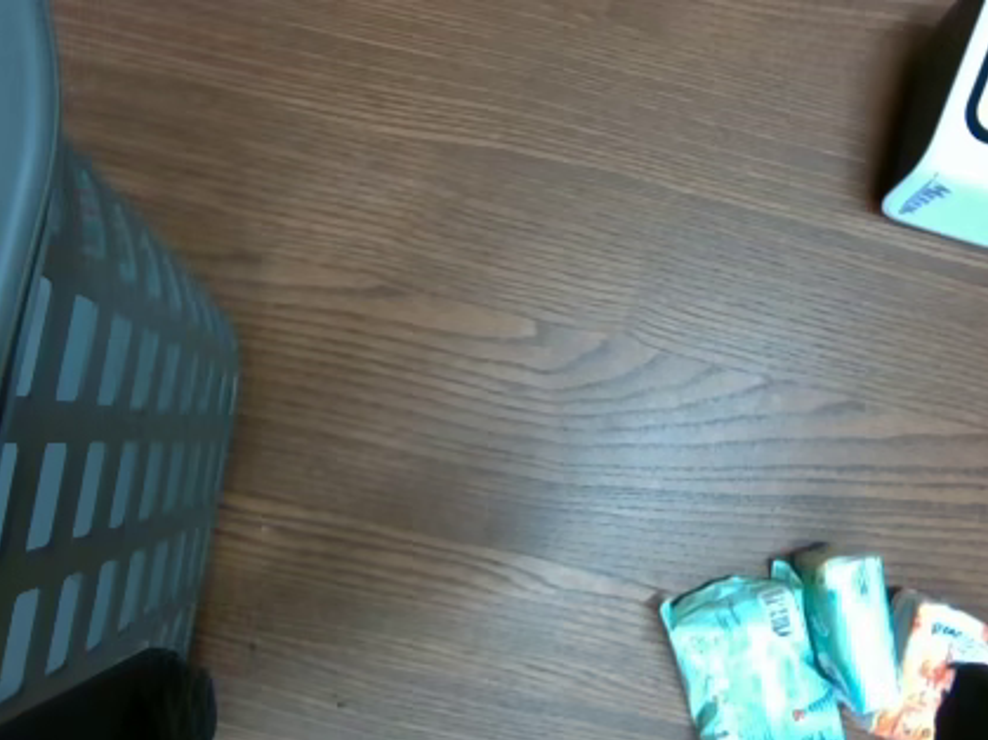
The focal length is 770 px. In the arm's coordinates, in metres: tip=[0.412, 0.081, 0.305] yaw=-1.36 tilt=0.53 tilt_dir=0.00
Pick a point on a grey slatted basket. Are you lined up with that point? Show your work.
Grey slatted basket: at (78, 434)
Going straight down, the gripper lands at: (496, 524)
Error right in the image ~ -0.111 m
Error up in the image ~ 0.037 m
Image right, in the arm's axes = (cos(yaw), sin(yaw)) = (cos(-1.36), sin(-1.36)) = (0.209, -0.978)
Image up, in the arm's axes = (-sin(yaw), cos(yaw)) = (0.978, 0.209)
Move = error right * image right + error up * image up = -0.111 * (0.209, -0.978) + 0.037 * (0.978, 0.209) = (0.013, 0.116) m
New position = tip + move = (0.412, 0.081) + (0.013, 0.116) = (0.425, 0.197) m
Length of the move = sqrt(0.013**2 + 0.116**2) = 0.117 m
Lined up (within 0.02 m)? 0.117 >= 0.02, so no
